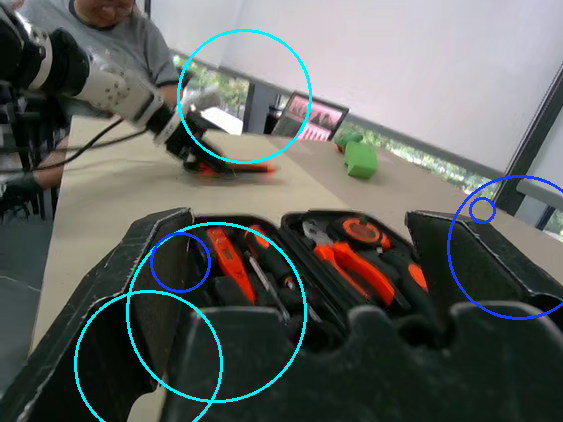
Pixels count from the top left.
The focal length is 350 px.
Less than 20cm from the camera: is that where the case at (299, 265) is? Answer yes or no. No
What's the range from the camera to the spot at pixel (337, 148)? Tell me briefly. About 86.8cm from the camera.
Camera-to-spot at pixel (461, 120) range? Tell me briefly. The camera is 87.5cm from the spot at pixel (461, 120).
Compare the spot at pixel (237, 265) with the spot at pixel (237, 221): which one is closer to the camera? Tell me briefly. The spot at pixel (237, 265), it seems.
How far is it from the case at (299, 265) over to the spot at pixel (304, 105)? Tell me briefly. approx 92.1cm
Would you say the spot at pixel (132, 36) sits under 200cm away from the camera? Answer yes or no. Yes
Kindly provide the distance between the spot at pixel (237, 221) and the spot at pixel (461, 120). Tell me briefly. I get 75.5cm.
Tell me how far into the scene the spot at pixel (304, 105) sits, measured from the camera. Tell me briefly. About 115.1cm.
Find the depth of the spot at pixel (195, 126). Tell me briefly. The spot at pixel (195, 126) sits about 46.6cm away.
